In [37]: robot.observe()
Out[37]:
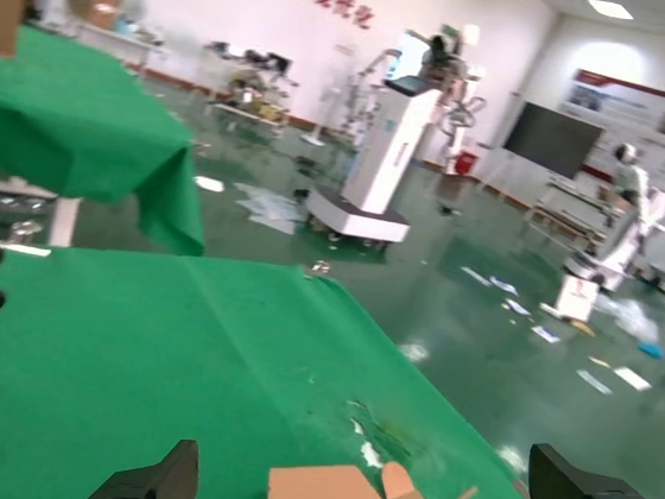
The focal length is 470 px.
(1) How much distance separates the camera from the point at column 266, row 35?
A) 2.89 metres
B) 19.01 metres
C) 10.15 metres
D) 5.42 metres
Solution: D
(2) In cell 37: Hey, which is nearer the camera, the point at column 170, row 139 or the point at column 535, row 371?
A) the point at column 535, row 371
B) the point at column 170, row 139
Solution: B
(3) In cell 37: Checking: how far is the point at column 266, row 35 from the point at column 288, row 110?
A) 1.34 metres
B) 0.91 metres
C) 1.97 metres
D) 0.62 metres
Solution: B
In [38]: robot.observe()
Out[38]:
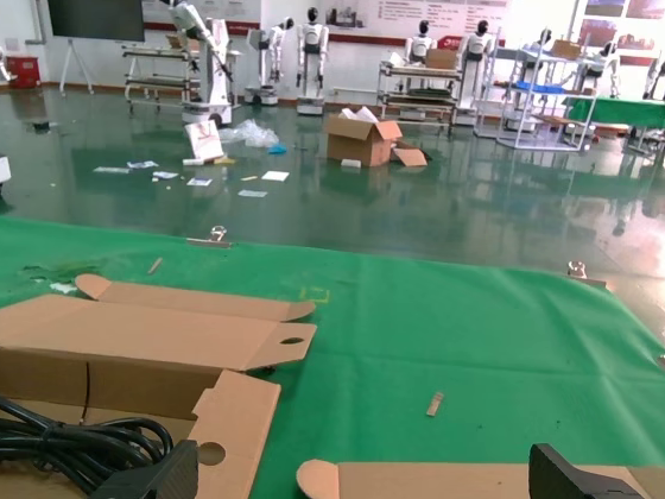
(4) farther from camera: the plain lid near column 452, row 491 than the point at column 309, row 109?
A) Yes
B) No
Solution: B
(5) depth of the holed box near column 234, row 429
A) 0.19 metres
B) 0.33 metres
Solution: B
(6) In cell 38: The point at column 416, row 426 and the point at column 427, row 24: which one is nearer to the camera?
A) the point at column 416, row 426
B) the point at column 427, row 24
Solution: A
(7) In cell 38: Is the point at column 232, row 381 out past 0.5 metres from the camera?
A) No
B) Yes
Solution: A
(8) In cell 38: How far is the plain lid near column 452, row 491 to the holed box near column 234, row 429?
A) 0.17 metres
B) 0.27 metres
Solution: A
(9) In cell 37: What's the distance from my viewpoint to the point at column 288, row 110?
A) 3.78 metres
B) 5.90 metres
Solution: B
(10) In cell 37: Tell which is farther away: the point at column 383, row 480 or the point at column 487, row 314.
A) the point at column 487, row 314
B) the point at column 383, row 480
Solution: A
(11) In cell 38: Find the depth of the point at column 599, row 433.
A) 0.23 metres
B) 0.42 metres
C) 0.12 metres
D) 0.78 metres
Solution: B
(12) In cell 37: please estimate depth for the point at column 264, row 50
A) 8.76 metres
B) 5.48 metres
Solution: B
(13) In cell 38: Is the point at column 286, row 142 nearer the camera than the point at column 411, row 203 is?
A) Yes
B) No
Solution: B
